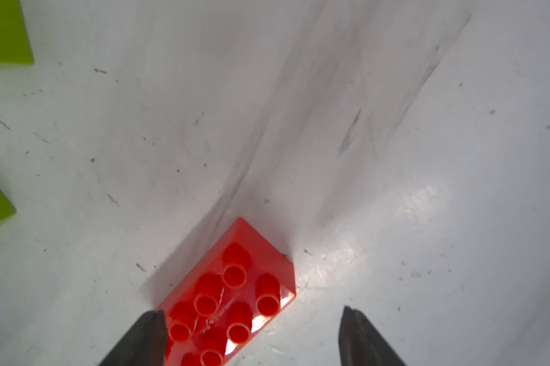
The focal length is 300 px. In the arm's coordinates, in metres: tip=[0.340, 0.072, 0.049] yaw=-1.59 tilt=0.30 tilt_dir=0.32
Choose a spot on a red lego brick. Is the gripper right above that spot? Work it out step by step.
Red lego brick: pixel (227, 307)
Where the gripper would land: (258, 294)
Offset right in the picture ≈ -0.012 m
Offset up in the picture ≈ -0.008 m
Picture right, in the arm's axes = (cos(yaw), sin(yaw)) = (cos(-1.59), sin(-1.59)) = (-0.019, -1.000)
Picture up, in the arm's axes = (-sin(yaw), cos(yaw)) = (1.000, -0.019)
Move = offset right × picture right + offset up × picture up = -0.012 × (-0.019, -1.000) + (-0.008) × (1.000, -0.019) = (-0.008, 0.012) m
Target = tip + move = (0.340, 0.072) + (-0.008, 0.012) = (0.332, 0.084) m
Length of the move = √((-0.008)² + 0.012²) = 0.014 m
Lined up (within 0.02 m)? 0.014 < 0.02, so yes
